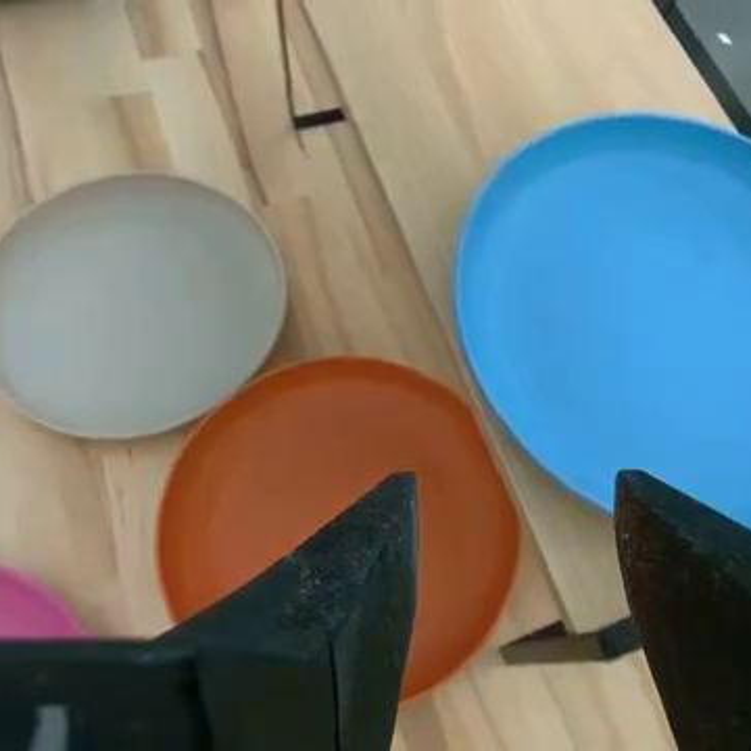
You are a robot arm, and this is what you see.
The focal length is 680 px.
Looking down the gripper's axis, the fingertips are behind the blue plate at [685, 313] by 19.0 cm.
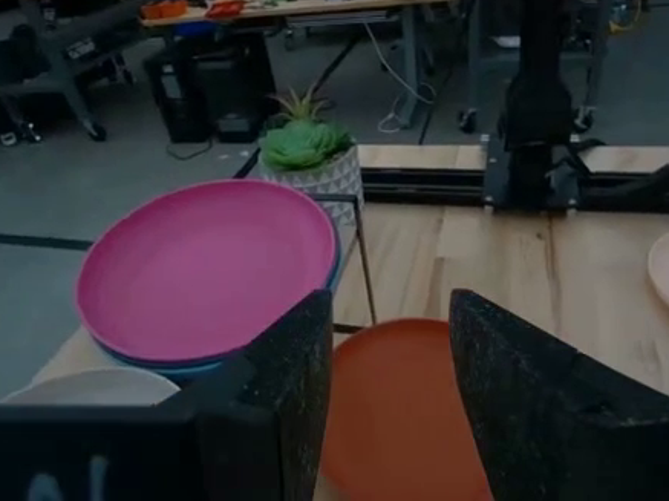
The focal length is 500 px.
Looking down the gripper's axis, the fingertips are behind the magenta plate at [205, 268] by 26.4 cm.
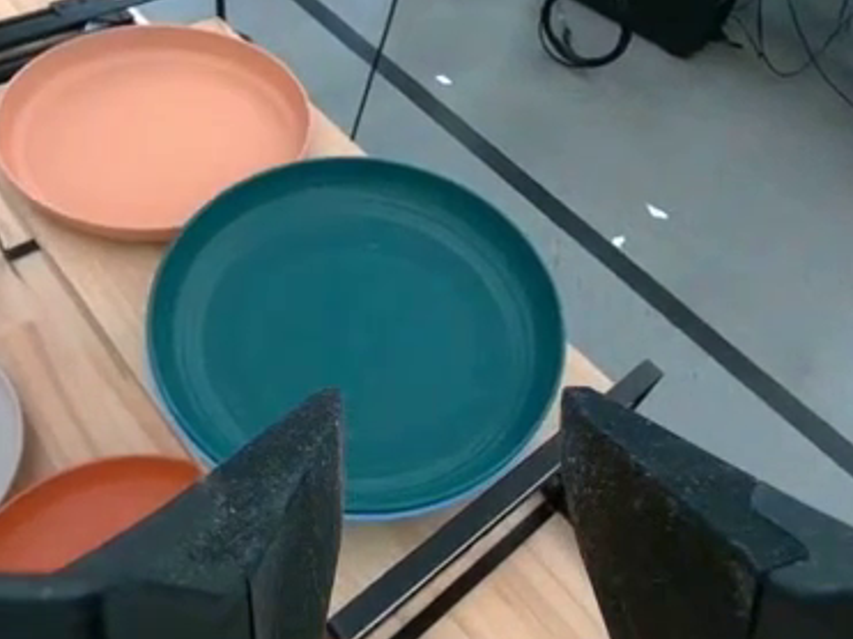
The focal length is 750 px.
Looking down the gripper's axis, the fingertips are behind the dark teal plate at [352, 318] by 24.0 cm.
